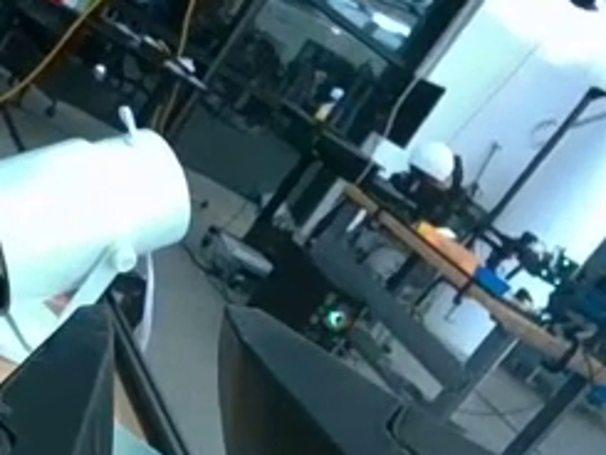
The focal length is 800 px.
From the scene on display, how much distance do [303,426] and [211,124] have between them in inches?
174.76

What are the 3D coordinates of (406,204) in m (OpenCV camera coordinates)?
(0.427, -0.105, 3.734)

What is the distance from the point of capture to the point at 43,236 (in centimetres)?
51.0

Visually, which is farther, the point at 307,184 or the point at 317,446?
the point at 307,184

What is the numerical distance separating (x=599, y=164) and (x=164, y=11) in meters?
2.212

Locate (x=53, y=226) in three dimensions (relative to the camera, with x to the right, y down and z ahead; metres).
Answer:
(-0.165, -0.001, 0.515)

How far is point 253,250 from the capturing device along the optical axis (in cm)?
392.7

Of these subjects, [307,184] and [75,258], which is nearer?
[75,258]

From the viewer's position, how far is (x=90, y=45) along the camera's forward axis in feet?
13.001

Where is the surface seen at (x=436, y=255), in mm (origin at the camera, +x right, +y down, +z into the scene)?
(495, 109, 3364)

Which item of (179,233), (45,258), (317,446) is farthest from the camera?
(179,233)

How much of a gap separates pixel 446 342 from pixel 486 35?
6.935ft

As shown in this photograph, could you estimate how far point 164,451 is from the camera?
0.547 m

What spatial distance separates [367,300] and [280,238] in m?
0.530

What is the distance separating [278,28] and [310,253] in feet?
4.858

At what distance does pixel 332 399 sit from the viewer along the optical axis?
3.16 inches

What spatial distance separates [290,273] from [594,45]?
221.3 centimetres

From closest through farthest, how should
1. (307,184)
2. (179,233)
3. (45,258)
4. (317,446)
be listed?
(317,446), (45,258), (179,233), (307,184)

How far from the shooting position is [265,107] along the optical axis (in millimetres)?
4558

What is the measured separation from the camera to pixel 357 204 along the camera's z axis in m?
3.675

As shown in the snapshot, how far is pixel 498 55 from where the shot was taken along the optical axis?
474.9 centimetres

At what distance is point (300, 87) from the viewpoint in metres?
4.646
